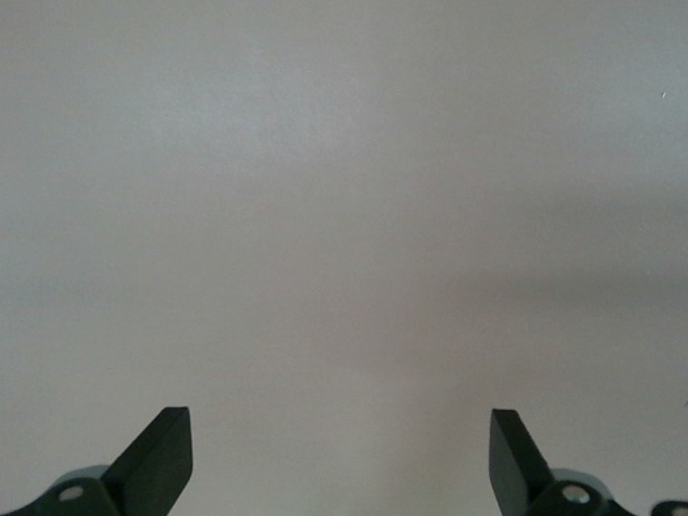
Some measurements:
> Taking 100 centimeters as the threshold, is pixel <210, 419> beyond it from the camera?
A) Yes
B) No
B) No
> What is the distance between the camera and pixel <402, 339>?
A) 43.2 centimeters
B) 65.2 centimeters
B) 65.2 centimeters
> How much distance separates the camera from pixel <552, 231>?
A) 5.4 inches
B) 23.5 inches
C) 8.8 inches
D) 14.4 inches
B) 23.5 inches
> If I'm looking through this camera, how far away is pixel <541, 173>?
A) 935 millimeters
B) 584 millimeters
B) 584 millimeters
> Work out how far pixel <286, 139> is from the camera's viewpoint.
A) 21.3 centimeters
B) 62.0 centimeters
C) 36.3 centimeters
B) 62.0 centimeters
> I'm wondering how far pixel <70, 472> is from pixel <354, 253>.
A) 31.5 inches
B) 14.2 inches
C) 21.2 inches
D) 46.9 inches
C) 21.2 inches
